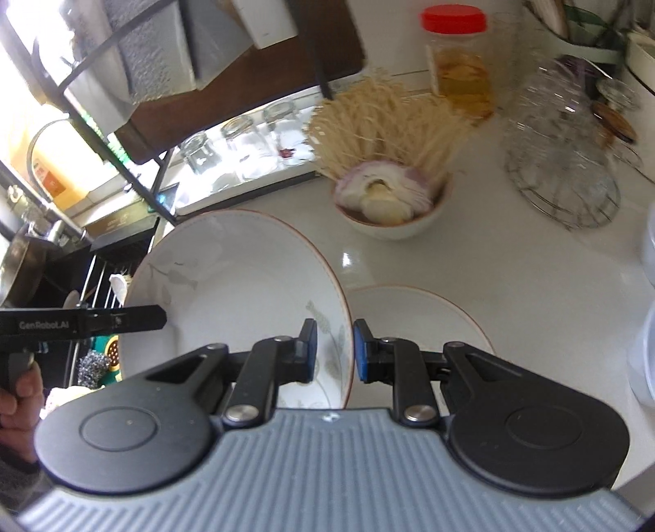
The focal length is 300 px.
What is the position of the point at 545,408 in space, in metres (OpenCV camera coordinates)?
(0.047, 0.035, 0.048)

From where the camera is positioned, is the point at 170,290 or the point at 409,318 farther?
the point at 409,318

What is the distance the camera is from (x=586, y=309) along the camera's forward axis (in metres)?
0.219

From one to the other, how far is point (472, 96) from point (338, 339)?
39.6 cm

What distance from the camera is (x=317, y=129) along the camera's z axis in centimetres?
28.8

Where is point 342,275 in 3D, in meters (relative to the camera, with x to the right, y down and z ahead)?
(0.010, 0.025, 0.317)

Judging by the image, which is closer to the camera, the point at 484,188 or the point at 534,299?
the point at 534,299

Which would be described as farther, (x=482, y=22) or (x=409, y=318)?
(x=482, y=22)

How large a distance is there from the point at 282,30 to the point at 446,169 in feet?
0.699

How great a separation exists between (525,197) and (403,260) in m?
0.170

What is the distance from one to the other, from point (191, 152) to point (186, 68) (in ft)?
0.540

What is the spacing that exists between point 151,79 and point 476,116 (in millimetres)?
434

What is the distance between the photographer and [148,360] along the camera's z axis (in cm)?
17.2

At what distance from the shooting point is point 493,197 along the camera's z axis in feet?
1.035

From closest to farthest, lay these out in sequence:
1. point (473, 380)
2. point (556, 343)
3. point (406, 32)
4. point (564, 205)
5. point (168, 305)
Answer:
point (473, 380), point (168, 305), point (556, 343), point (564, 205), point (406, 32)

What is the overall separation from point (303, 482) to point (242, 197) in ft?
1.356

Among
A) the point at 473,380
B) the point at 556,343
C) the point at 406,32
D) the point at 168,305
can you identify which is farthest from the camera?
the point at 406,32

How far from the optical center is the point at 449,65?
32.9cm

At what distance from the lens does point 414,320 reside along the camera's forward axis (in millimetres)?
246

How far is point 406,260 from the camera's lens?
30.5 cm

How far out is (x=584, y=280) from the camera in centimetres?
23.3

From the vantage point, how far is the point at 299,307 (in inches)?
6.72

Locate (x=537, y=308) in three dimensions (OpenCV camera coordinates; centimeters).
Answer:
(19.6, 5.5, 23.9)
